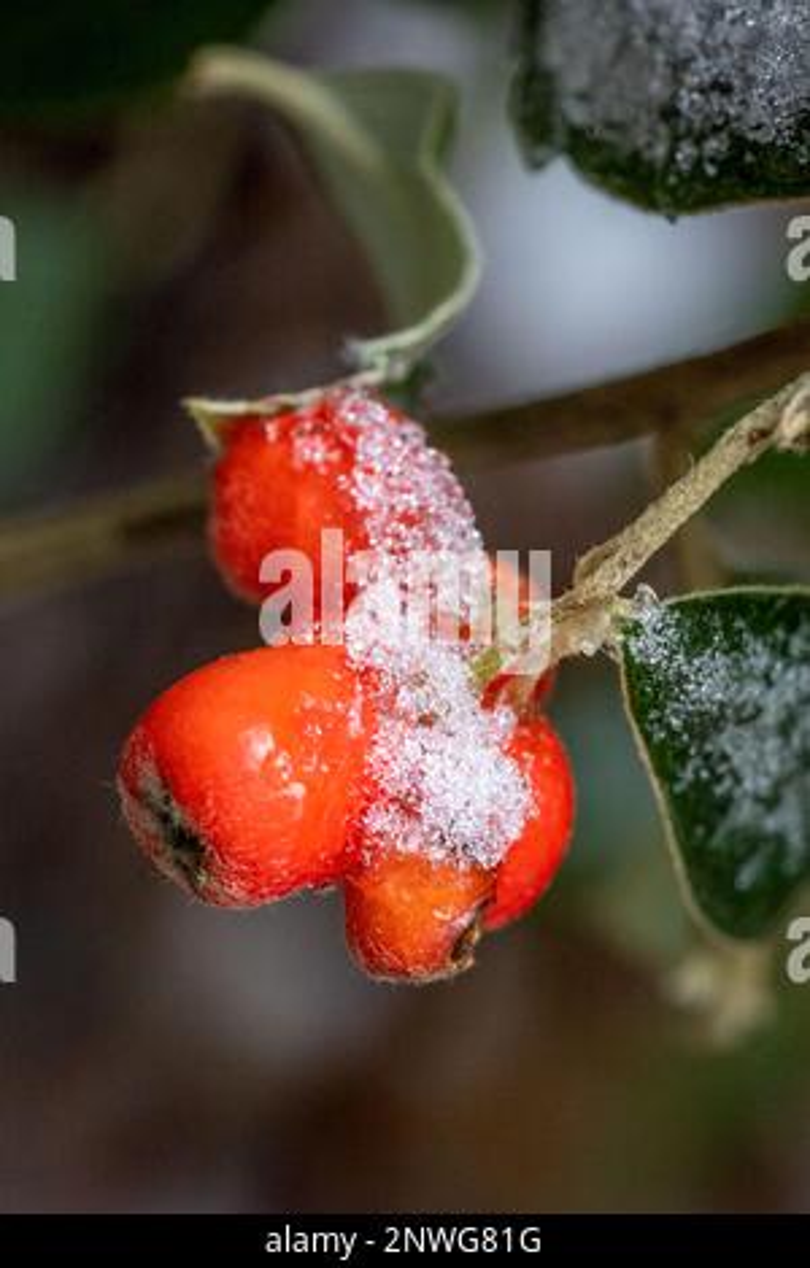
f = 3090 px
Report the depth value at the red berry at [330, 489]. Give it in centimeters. 10.0 centimeters
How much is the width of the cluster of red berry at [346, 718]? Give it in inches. 0.7 inches
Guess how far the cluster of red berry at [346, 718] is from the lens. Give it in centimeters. 9.1 centimeters
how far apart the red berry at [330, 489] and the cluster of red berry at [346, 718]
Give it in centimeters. 1.2 centimeters
